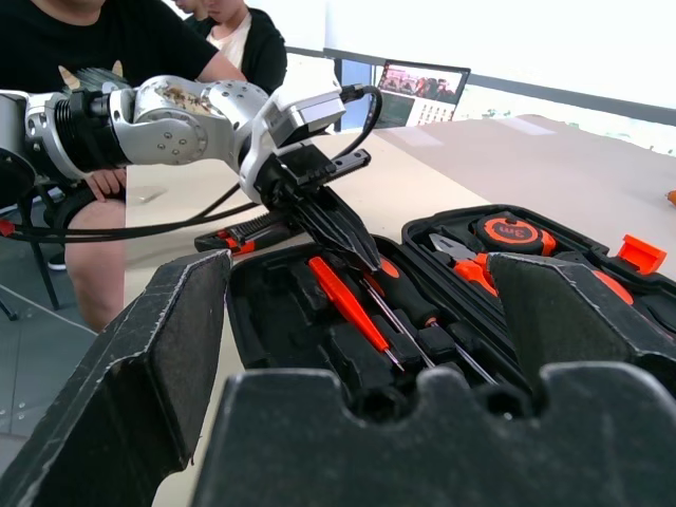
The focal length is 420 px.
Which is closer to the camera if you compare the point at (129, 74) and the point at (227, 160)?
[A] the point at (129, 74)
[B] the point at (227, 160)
B
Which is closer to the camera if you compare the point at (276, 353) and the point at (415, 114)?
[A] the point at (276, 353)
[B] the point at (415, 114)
A
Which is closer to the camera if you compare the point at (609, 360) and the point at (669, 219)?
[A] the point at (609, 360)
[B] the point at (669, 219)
A
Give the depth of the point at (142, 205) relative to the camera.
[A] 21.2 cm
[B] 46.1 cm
B
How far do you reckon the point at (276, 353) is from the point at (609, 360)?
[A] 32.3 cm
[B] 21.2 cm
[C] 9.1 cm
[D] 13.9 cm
B
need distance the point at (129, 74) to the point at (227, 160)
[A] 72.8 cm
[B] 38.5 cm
A
